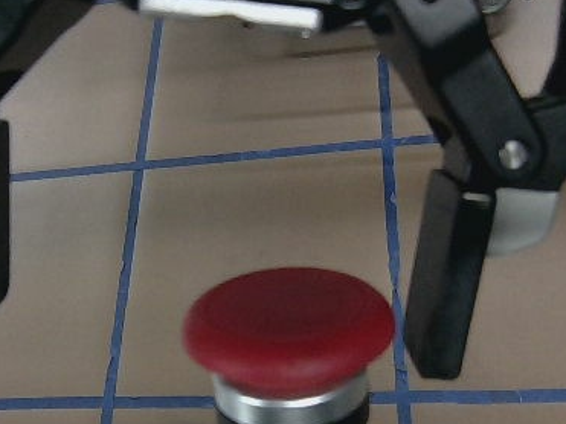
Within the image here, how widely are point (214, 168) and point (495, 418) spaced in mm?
334

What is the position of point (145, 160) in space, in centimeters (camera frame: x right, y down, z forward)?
(-13.6, -5.0, 69.7)

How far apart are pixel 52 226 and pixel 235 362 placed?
23.43 inches

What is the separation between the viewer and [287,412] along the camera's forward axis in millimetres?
123

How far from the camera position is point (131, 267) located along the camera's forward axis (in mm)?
636

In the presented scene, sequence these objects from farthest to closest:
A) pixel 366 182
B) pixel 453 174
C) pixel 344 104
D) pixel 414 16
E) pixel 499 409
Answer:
pixel 344 104, pixel 366 182, pixel 499 409, pixel 453 174, pixel 414 16

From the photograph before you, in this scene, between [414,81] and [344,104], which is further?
[344,104]

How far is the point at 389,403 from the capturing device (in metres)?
0.539

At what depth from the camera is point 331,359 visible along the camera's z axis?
0.122 meters

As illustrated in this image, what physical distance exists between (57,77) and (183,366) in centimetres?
37.9

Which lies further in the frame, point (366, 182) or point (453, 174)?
point (366, 182)

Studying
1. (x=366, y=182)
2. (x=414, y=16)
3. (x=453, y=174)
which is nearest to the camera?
(x=414, y=16)

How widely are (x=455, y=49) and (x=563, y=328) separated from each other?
0.479 m

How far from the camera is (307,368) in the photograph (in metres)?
0.120

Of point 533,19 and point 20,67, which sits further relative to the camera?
point 533,19

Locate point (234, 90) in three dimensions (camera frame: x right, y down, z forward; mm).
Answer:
(-50, -122, 724)

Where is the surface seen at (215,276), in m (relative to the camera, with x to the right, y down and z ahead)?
(-0.059, 0.057, 0.618)

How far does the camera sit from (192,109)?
28.35 inches

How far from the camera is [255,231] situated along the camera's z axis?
25.03 inches

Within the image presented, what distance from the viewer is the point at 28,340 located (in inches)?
24.25

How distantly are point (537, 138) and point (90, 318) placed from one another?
0.543 metres

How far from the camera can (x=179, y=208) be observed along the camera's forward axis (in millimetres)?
662

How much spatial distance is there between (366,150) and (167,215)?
0.195 m
